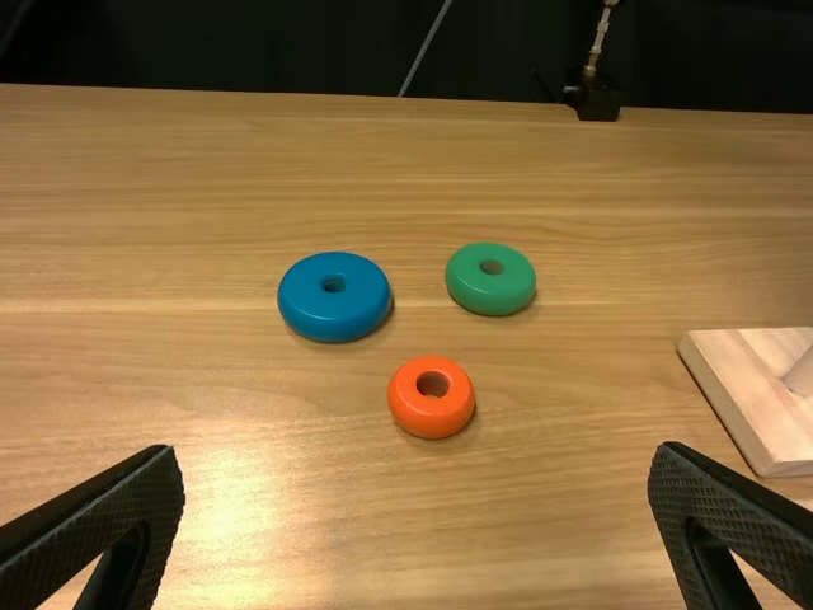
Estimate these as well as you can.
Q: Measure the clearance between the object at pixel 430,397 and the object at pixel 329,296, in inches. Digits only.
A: 1.5
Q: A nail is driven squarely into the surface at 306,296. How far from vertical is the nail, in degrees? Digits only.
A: 0
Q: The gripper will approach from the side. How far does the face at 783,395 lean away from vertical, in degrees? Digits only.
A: 86
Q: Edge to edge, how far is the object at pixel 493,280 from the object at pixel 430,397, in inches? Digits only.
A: 2.3
